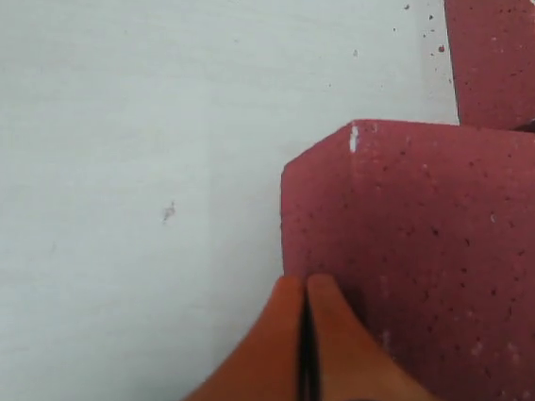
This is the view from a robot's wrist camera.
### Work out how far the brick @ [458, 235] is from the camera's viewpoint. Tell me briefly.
Roughly 126 mm from the viewpoint.

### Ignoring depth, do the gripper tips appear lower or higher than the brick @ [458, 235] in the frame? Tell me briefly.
The gripper tips are lower in the frame.

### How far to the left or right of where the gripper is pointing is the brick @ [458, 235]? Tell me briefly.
41 mm to the right to line up with the brick @ [458, 235].

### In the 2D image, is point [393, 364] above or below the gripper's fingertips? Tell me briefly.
In the 2D image, point [393, 364] is below the gripper's fingertips.

